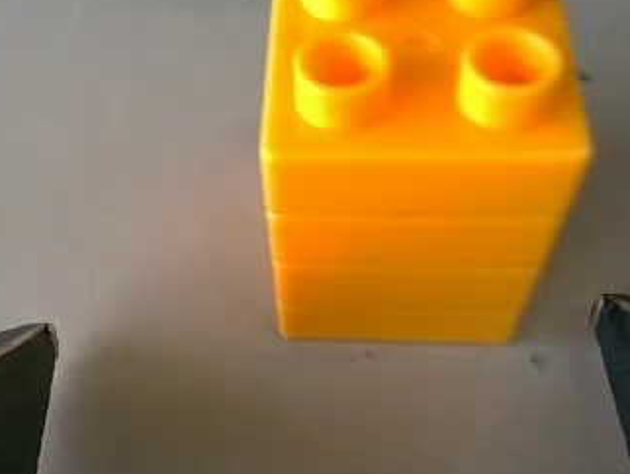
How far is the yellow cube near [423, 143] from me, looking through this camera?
Roughly 77 millimetres from the viewpoint.

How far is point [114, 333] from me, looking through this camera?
Roughly 105 millimetres from the viewpoint.

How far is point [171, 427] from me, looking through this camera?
Roughly 97 millimetres from the viewpoint.

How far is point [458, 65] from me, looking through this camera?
Roughly 82 millimetres from the viewpoint.

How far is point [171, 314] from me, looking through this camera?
Roughly 107 millimetres from the viewpoint.

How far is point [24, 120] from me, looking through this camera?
Roughly 126 millimetres from the viewpoint.

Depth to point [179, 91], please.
It's about 129 millimetres away.

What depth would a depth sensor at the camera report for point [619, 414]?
The depth is 92 millimetres.

